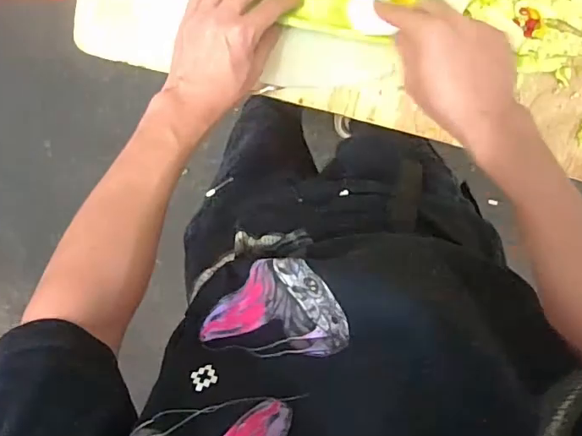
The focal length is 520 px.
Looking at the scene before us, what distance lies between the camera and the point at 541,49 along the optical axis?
517 millimetres

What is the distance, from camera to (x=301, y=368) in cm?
34.4

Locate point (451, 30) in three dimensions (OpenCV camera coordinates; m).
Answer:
(0.124, -0.141, 0.366)

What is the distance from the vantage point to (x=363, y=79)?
56.5 cm

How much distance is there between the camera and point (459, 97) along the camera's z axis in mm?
365

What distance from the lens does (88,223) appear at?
14.67 inches

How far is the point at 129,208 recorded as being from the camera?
0.383m

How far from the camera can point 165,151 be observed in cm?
41.8

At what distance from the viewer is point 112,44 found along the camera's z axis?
56.3 centimetres

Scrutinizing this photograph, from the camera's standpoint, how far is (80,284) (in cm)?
33.7
